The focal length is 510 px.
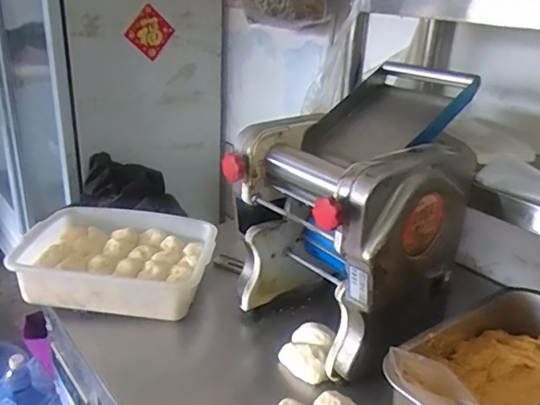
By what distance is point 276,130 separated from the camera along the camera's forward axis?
85.4cm

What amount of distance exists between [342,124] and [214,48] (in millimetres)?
1113

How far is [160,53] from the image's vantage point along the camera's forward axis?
1726 millimetres

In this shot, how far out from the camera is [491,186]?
2.730ft

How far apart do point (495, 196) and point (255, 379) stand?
1.750ft

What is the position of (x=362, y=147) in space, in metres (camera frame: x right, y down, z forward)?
(0.160, -0.095, 0.892)

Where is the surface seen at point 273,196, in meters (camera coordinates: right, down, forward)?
(0.006, -0.011, 0.898)

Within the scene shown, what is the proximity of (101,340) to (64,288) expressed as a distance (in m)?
0.114

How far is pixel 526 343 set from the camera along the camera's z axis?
0.742 meters

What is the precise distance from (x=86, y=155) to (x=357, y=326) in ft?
4.192

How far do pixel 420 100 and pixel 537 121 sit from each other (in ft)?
0.892

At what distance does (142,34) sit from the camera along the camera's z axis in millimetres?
1621

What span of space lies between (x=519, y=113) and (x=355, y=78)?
0.346m

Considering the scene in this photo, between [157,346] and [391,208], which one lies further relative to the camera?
[157,346]

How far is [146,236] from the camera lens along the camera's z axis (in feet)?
3.520

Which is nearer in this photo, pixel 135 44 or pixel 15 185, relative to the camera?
pixel 135 44

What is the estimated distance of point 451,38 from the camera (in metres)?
1.112

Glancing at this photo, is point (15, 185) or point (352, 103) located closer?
point (352, 103)

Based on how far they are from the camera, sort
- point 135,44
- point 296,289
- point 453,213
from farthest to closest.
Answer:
1. point 135,44
2. point 296,289
3. point 453,213

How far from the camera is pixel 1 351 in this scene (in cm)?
138.8

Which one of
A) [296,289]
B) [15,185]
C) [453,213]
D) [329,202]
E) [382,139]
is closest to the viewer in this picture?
[329,202]

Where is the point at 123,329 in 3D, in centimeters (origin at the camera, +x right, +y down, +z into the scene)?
(-26.1, 22.5, 91.5)

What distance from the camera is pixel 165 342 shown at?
915mm
